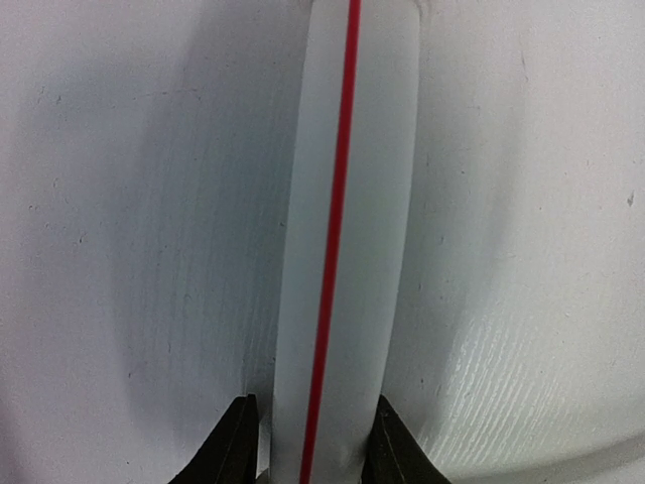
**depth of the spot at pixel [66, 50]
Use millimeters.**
That's 82 mm.

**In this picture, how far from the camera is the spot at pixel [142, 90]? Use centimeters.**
It's 8.3 cm away.

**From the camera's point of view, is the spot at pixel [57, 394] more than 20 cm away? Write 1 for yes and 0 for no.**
0

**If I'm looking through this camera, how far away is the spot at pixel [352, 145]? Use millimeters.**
It's about 75 mm away.

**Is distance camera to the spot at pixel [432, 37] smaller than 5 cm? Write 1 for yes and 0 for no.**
0

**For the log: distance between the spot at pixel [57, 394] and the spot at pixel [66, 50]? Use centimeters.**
Estimated: 12.4 cm.

